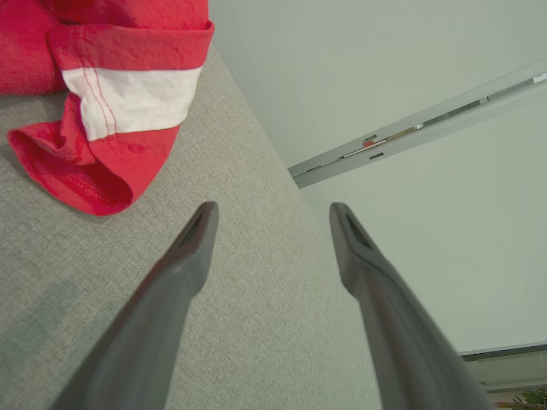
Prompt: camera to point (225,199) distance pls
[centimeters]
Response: 26.3

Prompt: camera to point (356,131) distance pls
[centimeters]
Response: 68.9

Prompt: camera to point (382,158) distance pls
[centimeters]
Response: 72.3

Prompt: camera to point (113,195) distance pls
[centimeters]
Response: 15.5

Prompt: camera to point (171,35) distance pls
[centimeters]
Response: 15.0

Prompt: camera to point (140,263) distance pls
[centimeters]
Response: 17.1

